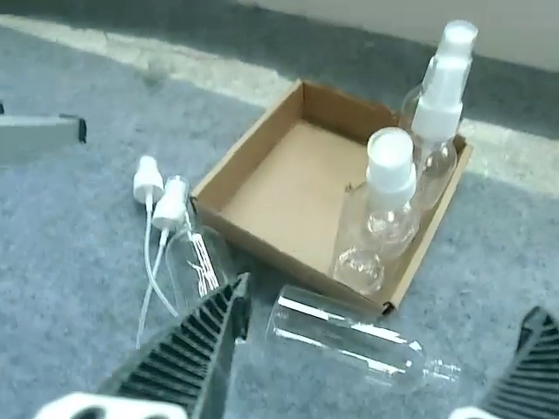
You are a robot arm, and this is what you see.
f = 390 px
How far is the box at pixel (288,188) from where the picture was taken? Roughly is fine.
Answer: Looks like 13 inches.
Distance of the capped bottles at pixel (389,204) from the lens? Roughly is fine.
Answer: Maybe 8 inches.
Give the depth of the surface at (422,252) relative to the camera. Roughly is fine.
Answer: It's about 10 inches away.
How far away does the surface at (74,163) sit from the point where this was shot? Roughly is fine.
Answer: The camera is 13 inches from the surface at (74,163).
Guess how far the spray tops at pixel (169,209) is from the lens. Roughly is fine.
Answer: Around 11 inches.
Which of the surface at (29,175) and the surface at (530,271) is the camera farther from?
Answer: The surface at (29,175) is more distant.
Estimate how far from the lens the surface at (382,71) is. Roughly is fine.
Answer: Somewhere near 16 inches.
